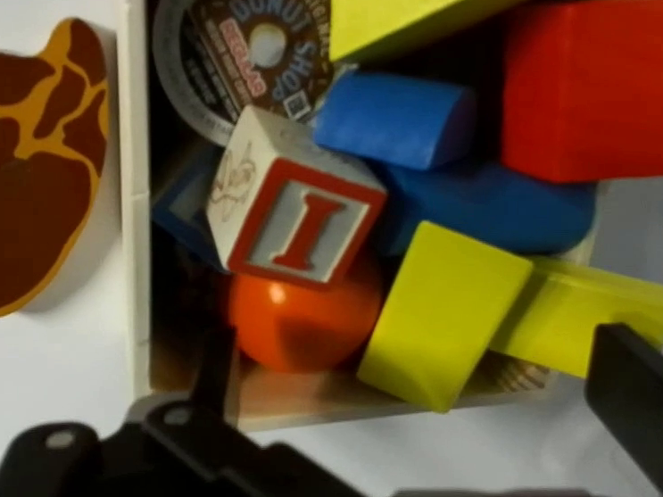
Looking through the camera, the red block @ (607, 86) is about 15.3cm away.
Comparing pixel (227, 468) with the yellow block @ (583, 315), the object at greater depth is the yellow block @ (583, 315).
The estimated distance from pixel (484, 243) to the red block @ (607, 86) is 4.4cm.
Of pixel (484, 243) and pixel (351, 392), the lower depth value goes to pixel (484, 243).
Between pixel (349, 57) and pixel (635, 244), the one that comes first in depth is pixel (349, 57).
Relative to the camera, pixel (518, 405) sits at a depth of 29.7cm.
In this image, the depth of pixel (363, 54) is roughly 15.5cm.
